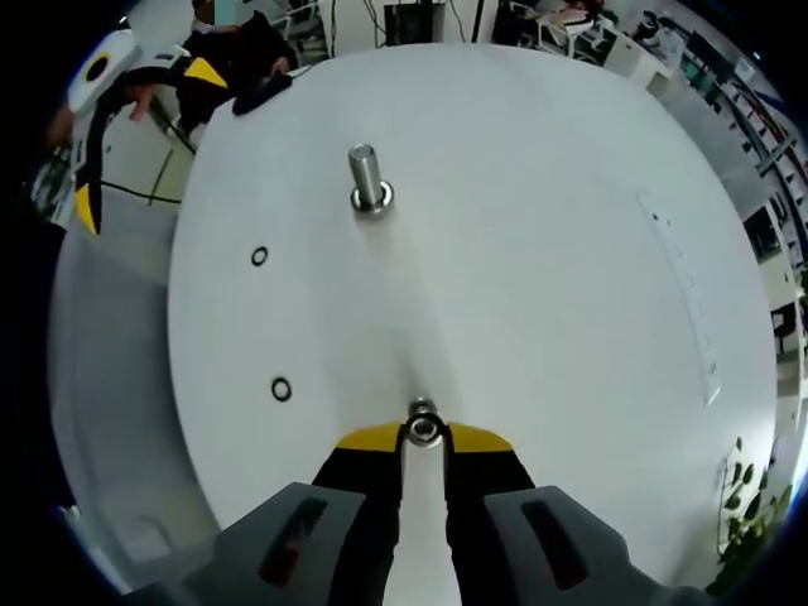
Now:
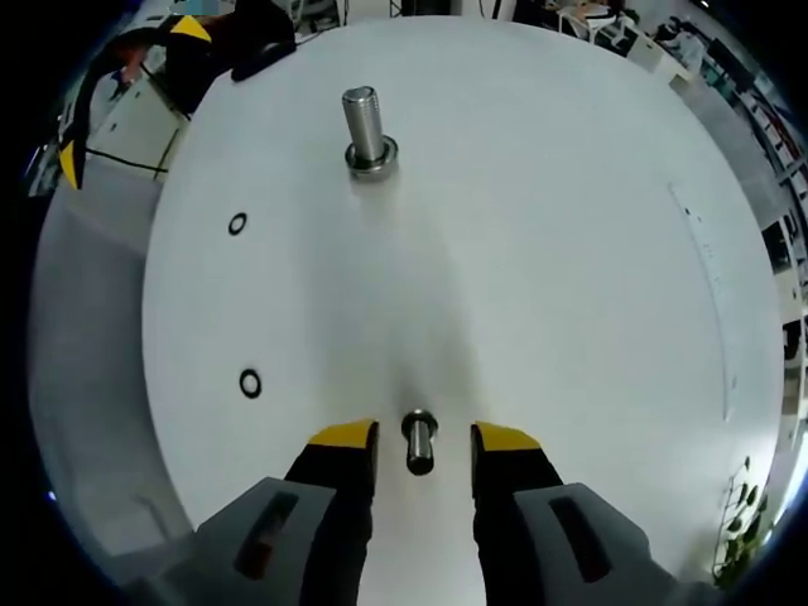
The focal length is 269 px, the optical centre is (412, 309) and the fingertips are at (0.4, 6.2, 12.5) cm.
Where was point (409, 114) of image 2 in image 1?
[400, 145]
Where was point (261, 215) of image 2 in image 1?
[277, 246]
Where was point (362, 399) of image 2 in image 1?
[376, 403]
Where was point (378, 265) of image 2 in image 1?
[382, 291]
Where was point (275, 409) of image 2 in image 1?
[304, 410]
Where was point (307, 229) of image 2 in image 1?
[321, 261]
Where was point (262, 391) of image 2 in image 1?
[292, 395]
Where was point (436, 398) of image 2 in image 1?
[436, 399]
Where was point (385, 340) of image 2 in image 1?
[389, 351]
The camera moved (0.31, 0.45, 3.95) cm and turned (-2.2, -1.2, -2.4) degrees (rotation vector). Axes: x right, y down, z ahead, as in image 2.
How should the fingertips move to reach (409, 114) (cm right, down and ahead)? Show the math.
In image 1: (400, 145)
Lens distortion: too large to triangulate
Depth ~ 18.0 cm
Right of the camera ~ -0.3 cm
Down from the camera ~ -16.3 cm
Offset = (right, down, depth) - fingertips = (-0.3, -16.3, 18.0) - (0.4, 6.2, 12.5) = (-0.7, -22.5, 5.5) cm
Between the fingers? no
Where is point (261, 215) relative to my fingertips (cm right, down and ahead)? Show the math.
In image 1: (277, 246)
Lens distortion: too large to triangulate
Depth ~ 16.4 cm
Right of the camera ~ -10.9 cm
Down from the camera ~ -6.9 cm
Offset = (right, down, depth) - fingertips = (-10.9, -6.9, 16.4) - (0.4, 6.2, 12.5) = (-11.3, -13.1, 3.9) cm
Between the fingers? no
